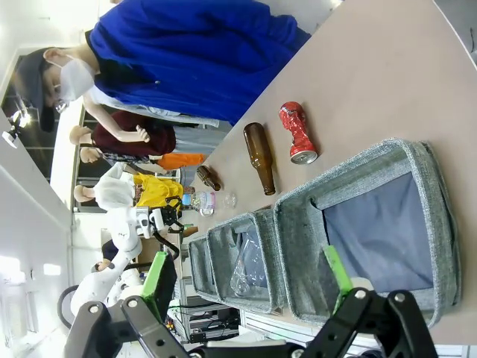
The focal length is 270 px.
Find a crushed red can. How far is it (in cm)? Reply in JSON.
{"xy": [303, 153], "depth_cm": 49.2}
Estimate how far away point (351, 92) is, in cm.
42.1
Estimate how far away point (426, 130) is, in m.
0.296
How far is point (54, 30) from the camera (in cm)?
273.3
